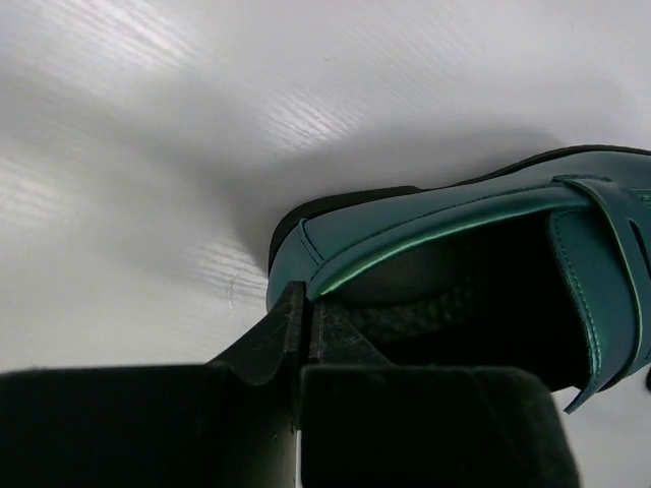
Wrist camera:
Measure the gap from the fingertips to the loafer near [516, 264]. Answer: 0.139 m
